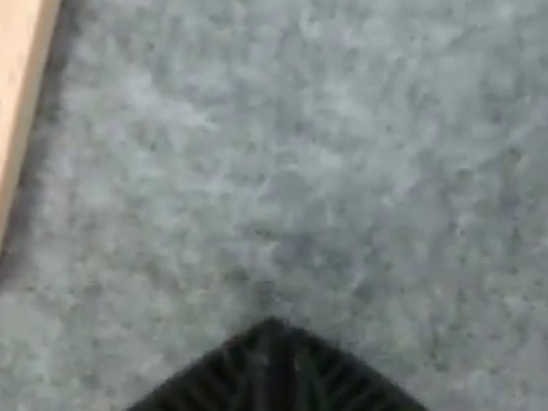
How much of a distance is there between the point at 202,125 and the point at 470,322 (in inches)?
2.24

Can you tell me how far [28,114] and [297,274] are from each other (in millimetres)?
48

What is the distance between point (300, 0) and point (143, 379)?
6.7 centimetres

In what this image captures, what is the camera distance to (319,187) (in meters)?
0.11

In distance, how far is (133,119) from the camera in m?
0.11

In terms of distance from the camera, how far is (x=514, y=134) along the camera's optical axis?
0.11m

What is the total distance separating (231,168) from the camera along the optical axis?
112mm

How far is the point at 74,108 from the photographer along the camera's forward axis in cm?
10.9

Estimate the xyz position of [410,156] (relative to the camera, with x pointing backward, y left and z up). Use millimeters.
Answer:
(-112, -22, 8)

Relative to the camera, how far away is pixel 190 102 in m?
0.11

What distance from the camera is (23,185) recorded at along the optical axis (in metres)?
0.11

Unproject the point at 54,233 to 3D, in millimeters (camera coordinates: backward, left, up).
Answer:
(-114, 35, -4)

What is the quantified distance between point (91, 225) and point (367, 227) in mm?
44

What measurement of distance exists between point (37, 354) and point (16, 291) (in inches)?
0.45

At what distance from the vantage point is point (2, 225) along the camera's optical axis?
109mm

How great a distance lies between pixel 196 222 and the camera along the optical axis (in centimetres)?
11.4

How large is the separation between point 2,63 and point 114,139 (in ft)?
0.06

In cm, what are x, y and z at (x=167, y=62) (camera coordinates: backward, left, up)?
(-10.8, 1.6, 2.2)
